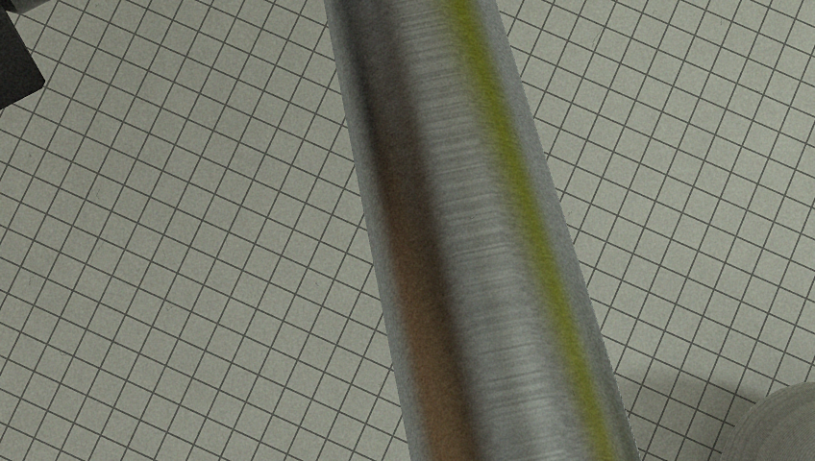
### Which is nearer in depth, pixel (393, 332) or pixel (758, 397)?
Pixel (393, 332).

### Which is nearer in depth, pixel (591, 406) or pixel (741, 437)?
Pixel (591, 406).

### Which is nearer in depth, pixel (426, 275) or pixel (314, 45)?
Pixel (426, 275).

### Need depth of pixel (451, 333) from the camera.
0.184 m.

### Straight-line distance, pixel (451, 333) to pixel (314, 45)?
0.242 m.

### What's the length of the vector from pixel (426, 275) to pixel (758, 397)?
0.241 m.

